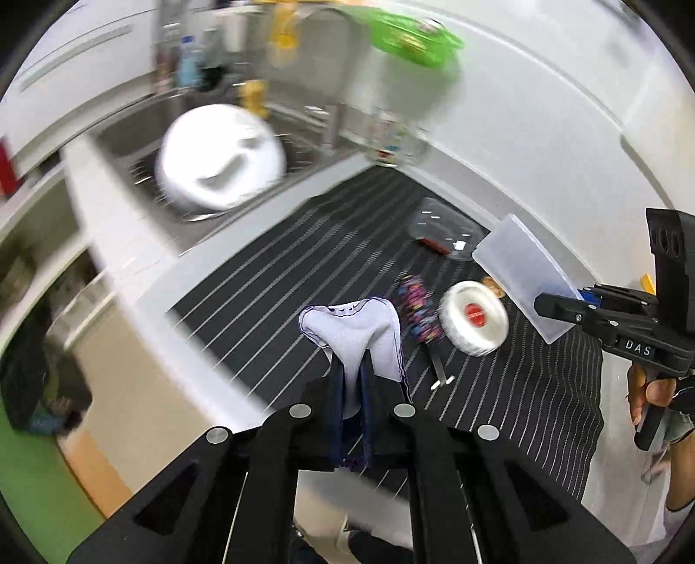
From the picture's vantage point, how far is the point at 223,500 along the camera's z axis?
1.93 inches

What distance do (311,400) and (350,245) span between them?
26.0 cm

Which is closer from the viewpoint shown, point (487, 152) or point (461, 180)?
point (487, 152)

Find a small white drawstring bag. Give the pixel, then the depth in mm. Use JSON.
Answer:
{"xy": [356, 334], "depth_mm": 112}

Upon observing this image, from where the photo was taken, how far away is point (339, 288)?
0.959 ft

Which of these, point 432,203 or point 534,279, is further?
point 432,203

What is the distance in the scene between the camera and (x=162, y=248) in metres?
0.263

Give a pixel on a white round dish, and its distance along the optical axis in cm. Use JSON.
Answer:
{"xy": [220, 156], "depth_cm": 33.1}

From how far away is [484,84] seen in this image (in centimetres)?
31.1

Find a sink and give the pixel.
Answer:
[130,135]

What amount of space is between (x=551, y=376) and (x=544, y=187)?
13.05 inches

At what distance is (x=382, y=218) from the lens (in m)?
0.372

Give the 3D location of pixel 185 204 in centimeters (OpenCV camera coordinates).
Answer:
(-24.7, -13.2, 32.9)

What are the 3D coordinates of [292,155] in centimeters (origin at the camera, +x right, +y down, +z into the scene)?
(-10.9, -25.9, 44.8)

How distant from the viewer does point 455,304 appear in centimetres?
29.7

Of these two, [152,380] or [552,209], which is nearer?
[152,380]

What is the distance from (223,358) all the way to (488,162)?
51.9 centimetres

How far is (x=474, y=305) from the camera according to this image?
0.311 metres

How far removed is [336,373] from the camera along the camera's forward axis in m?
0.098

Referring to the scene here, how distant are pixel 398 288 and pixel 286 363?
15.4 cm
